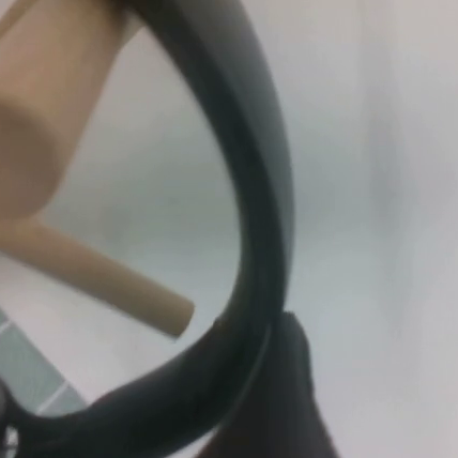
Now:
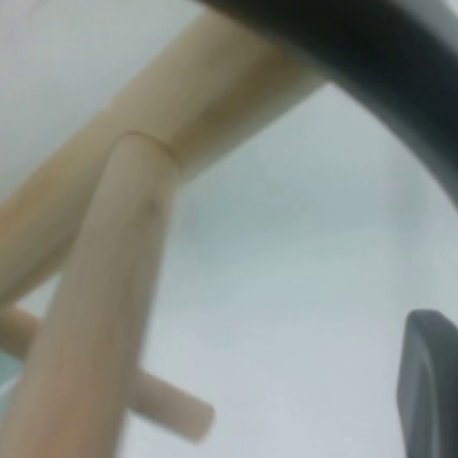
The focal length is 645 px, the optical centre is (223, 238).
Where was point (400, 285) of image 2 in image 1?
[376, 213]
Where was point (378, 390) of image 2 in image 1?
[359, 325]
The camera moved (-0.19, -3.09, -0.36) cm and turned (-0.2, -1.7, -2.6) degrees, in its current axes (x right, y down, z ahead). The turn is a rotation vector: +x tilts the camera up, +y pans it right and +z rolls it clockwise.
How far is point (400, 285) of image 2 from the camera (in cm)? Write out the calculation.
Match in image 1: (376, 213)
Lens distortion: small
Without the rotation = (376, 213) rotated by (0.2, 1.7, 2.6) degrees = (397, 218)
Disparity in y = 218 - 285 = -67 px
Pixels from centre = 218 - 238 = -20 px
Depth = (focal length * move down - pixels from centre * move ahead) / disparity = (645 * (-3.09) - (-20) * (-0.36)) / (-67) = (-1993.05 - 7.2) / (-67) = -2000.25 / (-67) = 29.9 cm
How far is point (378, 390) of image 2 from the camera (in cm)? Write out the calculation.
Match in image 1: (359, 325)
Lens distortion: small
Without the rotation = (359, 325) rotated by (0.2, 1.7, 2.6) degrees = (375, 330)
Disparity in y = 330 - 390 = -60 px
Pixels from centre = 330 - 238 = 92 px
Depth = (focal length * move down - pixels from centre * move ahead) / disparity = (645 * (-3.09) - 92 * (-0.36)) / (-60) = (-1993.05 - (-33.12)) / (-60) = -1959.93 / (-60) = 32.7 cm
